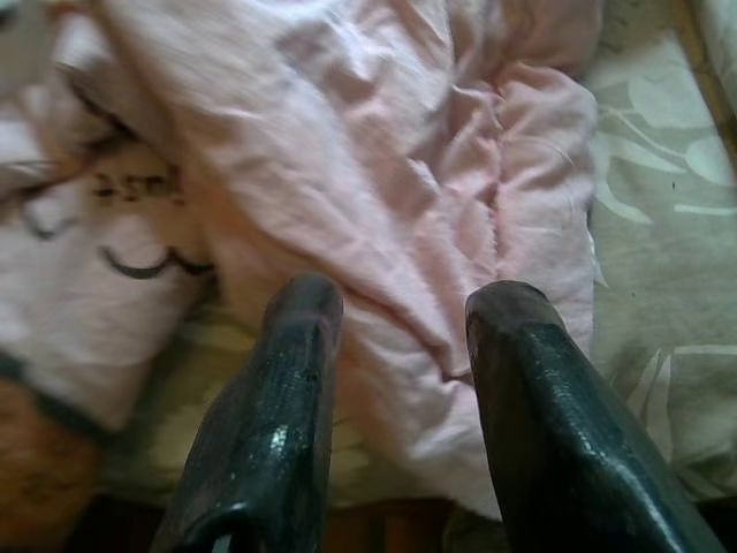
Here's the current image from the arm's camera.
Query: Which one is closer up, the point at x=139, y=191 or the point at x=365, y=274?
a: the point at x=139, y=191 b: the point at x=365, y=274
Result: b: the point at x=365, y=274
Query: From the point at x=365, y=274, how far is the point at x=192, y=69?
a: 1.7 in b: 3.7 in
Result: b: 3.7 in
Query: What is the distance between the camera and the point at x=192, y=364?
a: 39.5 in b: 23.5 in c: 8.3 in d: 13.9 in
Result: c: 8.3 in
Query: Depth reading at the point at x=46, y=495?
a: 4.4 in b: 7.7 in
Result: b: 7.7 in
